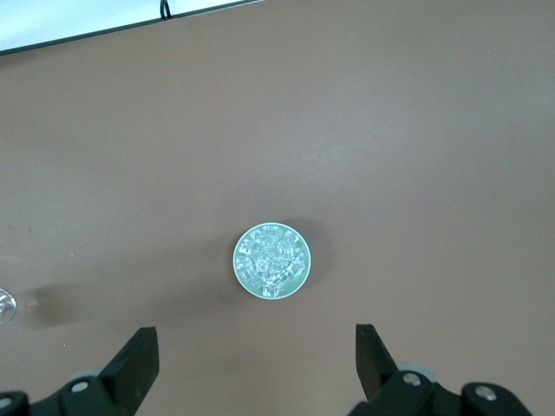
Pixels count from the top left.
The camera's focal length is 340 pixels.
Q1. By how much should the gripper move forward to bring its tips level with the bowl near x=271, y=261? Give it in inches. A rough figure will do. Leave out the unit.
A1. 17

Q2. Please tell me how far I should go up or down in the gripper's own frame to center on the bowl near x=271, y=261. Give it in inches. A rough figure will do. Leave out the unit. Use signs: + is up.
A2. -3

